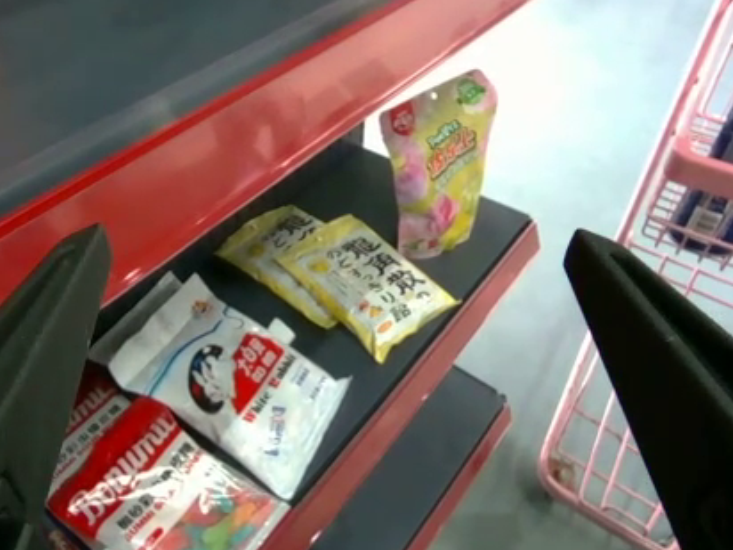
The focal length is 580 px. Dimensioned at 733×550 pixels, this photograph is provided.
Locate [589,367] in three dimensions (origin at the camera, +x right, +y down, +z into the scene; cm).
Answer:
(38.7, 16.4, 108.5)

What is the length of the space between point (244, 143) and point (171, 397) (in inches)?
15.35

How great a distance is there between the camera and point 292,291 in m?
0.689

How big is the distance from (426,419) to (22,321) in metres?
0.990

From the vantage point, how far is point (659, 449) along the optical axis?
10.5 cm

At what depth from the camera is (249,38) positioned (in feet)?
0.776

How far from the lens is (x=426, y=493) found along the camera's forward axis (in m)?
0.950

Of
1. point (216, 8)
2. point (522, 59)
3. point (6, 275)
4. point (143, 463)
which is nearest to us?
point (6, 275)

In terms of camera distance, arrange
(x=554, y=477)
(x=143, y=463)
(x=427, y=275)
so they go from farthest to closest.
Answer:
(x=554, y=477) > (x=427, y=275) > (x=143, y=463)

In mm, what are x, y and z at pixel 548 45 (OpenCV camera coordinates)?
(696, -889, 2364)

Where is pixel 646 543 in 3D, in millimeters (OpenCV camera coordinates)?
(418, 406, 940)

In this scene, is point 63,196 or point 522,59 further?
point 522,59

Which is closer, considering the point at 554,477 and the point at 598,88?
the point at 554,477

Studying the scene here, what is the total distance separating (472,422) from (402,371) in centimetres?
45.1

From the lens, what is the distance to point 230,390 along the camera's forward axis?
0.561 meters

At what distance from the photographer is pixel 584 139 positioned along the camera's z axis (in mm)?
1937

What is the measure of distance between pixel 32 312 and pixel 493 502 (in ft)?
3.527

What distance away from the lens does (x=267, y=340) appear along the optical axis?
0.602 meters

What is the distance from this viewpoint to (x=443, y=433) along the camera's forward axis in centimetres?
102.1

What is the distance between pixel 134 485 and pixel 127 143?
0.399 m

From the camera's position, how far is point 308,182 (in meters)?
0.848

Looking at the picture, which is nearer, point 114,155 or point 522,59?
point 114,155

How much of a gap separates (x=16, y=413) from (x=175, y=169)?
0.447ft
